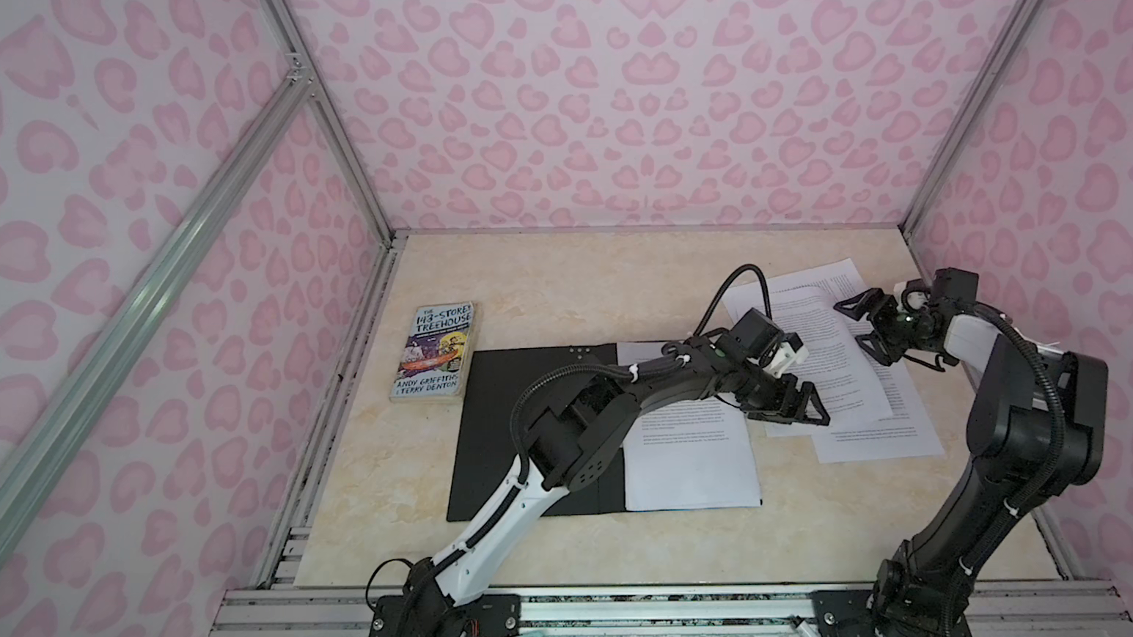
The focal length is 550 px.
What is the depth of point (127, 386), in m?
0.638
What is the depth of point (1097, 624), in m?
0.747
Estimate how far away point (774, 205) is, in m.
1.234
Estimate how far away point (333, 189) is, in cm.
107.9
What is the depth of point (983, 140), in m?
1.034
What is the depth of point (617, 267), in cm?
117.5
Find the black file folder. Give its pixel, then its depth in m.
(493, 370), 1.037 m
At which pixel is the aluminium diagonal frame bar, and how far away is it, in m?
(114, 345), 0.578 m
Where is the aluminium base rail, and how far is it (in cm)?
(287, 623), 76.3 cm
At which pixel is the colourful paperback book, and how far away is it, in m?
(433, 366), 0.987 m
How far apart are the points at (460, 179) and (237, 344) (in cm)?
52.0
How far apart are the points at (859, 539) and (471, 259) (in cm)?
89.2
